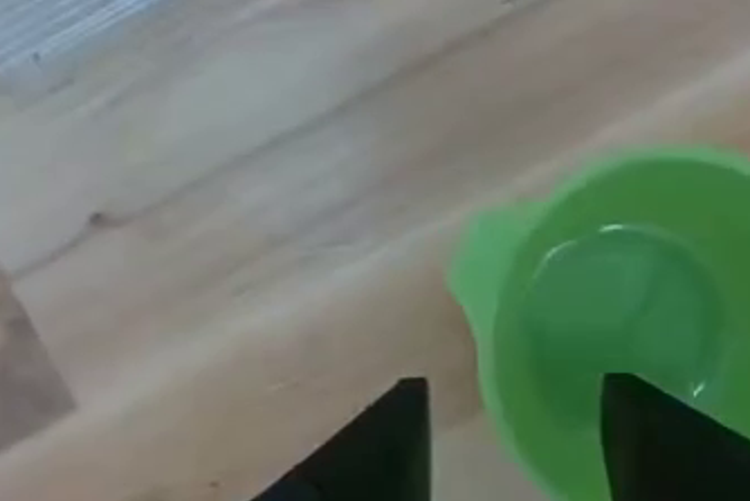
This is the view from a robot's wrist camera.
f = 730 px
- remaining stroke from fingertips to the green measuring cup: 5.8 centimetres
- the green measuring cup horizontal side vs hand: Right
